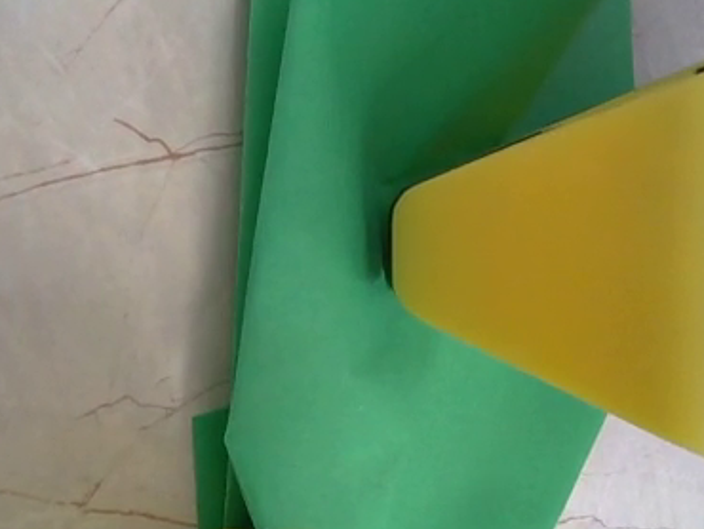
From the camera, the spot at 328,440 is more distant than the spot at 109,69 by 0.9 inches.
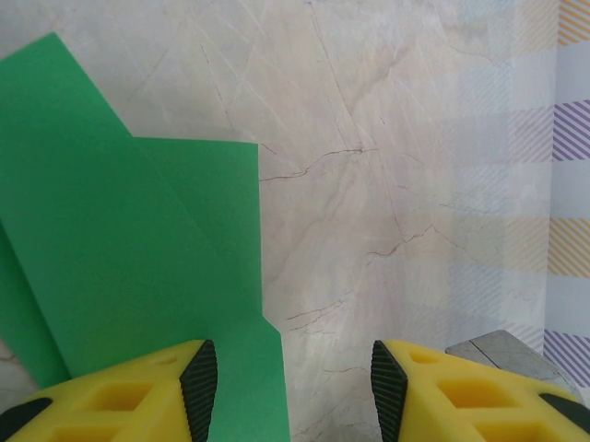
From the camera, the spot at 564,57 is more distant than the spot at 231,265 by 17.1 inches.
